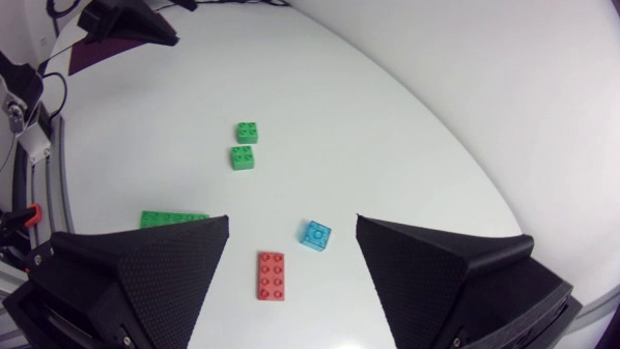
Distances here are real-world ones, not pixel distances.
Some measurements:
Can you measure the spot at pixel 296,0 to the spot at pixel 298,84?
600 millimetres.
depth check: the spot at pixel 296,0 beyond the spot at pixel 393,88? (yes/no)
Yes.
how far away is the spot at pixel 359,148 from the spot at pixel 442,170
226 millimetres.
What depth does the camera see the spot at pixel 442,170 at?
495 millimetres.
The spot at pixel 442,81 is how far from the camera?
570 millimetres.
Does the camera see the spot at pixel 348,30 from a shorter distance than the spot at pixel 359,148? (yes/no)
No.
